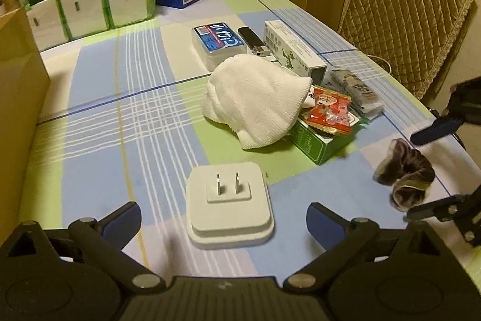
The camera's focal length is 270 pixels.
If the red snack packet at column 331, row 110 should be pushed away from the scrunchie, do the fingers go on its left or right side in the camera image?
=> right
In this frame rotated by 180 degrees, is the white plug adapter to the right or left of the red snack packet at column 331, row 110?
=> right
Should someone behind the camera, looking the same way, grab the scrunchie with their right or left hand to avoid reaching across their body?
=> right
